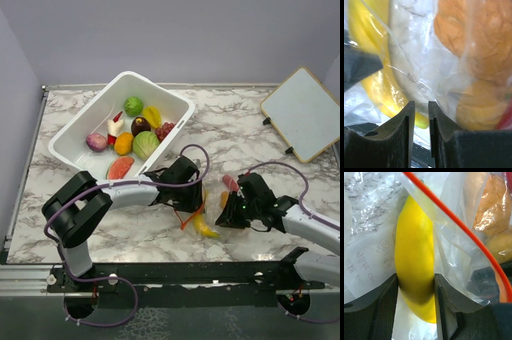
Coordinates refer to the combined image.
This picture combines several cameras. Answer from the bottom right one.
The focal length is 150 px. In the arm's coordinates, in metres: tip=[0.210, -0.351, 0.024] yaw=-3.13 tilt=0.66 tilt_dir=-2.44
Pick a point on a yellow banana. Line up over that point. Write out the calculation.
Yellow banana: at (414, 252)
Going straight down, the gripper lands at: (416, 276)
Gap right in the image ≈ -0.008 m
Gap up in the image ≈ 0.032 m
Image right, in the arm's axes = (cos(yaw), sin(yaw)) = (cos(-3.13), sin(-3.13)) = (-1.000, -0.012)
Image up, in the arm's axes = (-sin(yaw), cos(yaw)) = (0.012, -1.000)
Move = gap right × image right + gap up × image up = -0.008 × (-1.000, -0.012) + 0.032 × (0.012, -1.000) = (0.008, -0.032) m
Target = tip + move = (0.210, -0.351) + (0.008, -0.032) = (0.218, -0.383) m
Length of the move = √(0.008² + (-0.032)²) = 0.033 m
Already lined up (within 0.02 m)? 0.033 ≥ 0.02, so no
